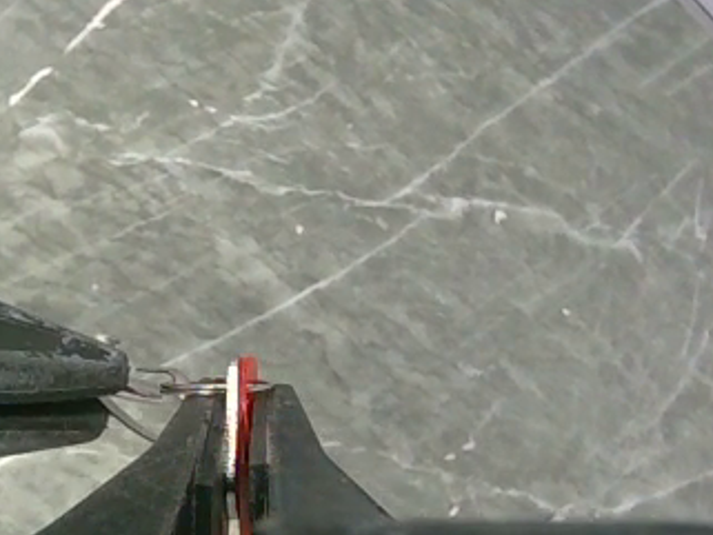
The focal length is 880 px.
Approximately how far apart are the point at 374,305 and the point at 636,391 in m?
0.200

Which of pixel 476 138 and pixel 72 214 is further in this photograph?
pixel 476 138

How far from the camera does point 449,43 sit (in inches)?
22.82

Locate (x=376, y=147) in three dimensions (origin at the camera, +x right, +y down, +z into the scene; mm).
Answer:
(11, -73, 539)

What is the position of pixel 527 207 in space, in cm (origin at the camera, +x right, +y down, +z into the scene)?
(11.0, -3.9, 58.3)

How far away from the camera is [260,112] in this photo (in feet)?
1.668

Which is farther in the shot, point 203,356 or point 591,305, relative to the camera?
point 591,305

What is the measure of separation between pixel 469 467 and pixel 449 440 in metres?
0.021

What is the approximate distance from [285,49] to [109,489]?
45.8 centimetres

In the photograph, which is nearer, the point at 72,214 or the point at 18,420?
the point at 18,420

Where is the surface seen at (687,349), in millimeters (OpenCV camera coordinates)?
(227, 57, 622)

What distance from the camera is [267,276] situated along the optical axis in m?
0.491

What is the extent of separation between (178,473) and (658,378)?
55.8 centimetres

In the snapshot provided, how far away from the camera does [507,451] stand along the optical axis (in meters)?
0.540

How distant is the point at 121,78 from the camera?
0.474 meters

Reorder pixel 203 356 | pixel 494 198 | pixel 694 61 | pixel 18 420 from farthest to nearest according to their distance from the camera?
pixel 694 61
pixel 494 198
pixel 203 356
pixel 18 420

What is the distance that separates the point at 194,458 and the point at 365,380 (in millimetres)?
407

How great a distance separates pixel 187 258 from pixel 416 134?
0.172m

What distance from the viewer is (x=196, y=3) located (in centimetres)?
50.3

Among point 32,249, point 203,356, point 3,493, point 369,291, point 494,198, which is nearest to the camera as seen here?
point 3,493

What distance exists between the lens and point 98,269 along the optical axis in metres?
0.448

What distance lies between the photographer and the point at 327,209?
51.6cm

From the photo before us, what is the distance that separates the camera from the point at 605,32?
2.115ft
